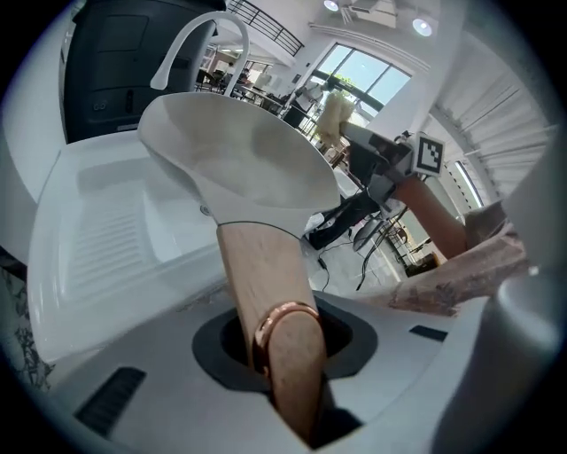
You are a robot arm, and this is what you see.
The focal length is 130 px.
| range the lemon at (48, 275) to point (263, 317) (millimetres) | Lemon not visible |
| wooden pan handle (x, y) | (267, 293) |
